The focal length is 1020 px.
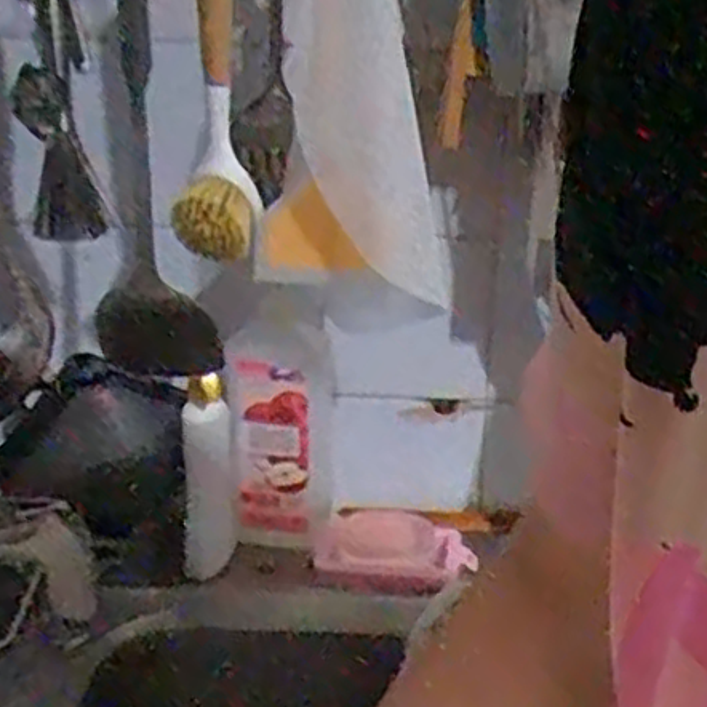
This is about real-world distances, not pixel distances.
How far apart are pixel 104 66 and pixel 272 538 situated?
416mm

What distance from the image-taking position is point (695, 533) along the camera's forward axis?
248mm

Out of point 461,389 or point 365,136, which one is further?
point 461,389

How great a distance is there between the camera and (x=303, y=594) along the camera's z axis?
900mm

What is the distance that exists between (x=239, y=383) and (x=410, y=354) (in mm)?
152

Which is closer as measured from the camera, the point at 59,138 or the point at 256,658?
the point at 59,138

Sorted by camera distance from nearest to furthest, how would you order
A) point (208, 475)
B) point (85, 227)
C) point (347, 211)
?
point (347, 211) < point (85, 227) < point (208, 475)

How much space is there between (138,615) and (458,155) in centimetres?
44.8

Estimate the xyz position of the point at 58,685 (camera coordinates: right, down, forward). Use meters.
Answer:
(-0.227, 0.256, 0.786)

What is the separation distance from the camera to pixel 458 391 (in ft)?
3.086

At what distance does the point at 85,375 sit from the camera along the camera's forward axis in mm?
808

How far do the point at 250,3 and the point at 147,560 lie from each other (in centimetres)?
44.8

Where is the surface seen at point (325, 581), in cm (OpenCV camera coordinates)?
(-2.5, 20.6, 91.0)

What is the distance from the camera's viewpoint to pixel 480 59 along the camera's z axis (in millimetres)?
761

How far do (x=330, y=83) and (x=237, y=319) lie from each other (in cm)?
24.1

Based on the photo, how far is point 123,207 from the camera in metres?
0.849

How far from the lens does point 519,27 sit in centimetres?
74.3

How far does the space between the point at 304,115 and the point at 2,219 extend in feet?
1.129

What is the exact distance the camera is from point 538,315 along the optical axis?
2.734 ft

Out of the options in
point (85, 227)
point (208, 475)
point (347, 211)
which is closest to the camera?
point (347, 211)

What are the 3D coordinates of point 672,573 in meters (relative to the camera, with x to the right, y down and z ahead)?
(0.082, 0.057, 0.257)

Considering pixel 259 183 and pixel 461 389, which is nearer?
pixel 259 183

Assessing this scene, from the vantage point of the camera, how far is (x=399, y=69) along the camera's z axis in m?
0.722
